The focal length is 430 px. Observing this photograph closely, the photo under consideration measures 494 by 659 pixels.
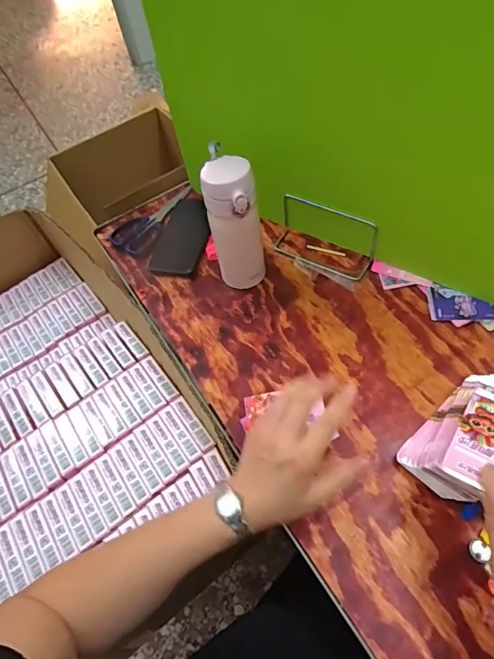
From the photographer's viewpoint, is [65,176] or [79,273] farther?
[65,176]

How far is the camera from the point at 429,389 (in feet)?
1.75

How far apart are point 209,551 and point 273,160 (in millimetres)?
692

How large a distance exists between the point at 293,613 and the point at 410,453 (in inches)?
8.64

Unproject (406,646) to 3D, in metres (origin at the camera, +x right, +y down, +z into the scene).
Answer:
(0.148, 0.295, 0.401)

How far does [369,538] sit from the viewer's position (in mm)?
455

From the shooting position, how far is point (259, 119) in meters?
0.77

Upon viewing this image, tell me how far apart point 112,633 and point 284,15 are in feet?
2.85

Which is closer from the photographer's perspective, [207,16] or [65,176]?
[207,16]

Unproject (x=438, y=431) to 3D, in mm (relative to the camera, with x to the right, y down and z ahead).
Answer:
(211, 113, 476)

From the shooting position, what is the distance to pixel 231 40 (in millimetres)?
681

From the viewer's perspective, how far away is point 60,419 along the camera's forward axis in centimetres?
63.9

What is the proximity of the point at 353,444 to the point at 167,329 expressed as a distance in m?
0.30

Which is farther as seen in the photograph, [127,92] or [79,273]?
[127,92]

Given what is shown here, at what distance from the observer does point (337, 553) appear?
1.476 ft

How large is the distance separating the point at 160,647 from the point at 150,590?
0.74 m

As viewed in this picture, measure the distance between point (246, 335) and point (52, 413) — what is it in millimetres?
313

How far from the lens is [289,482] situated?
1.233ft

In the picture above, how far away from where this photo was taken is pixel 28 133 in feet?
6.11

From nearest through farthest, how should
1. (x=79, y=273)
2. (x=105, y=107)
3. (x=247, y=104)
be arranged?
(x=247, y=104) < (x=79, y=273) < (x=105, y=107)

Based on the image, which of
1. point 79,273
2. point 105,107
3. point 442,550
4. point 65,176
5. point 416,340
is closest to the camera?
point 442,550

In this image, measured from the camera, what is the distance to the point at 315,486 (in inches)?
14.83

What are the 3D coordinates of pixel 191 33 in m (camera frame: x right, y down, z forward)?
(-0.081, -0.433, 0.632)
